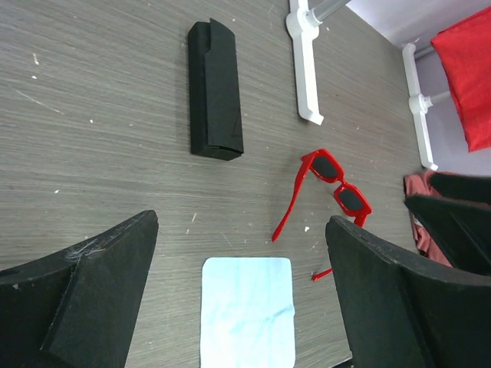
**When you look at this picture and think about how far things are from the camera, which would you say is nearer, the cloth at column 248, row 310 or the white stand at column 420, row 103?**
cloth

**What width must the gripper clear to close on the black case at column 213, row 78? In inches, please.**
2.3

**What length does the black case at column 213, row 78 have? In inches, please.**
6.2

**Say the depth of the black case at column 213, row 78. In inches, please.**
13.2

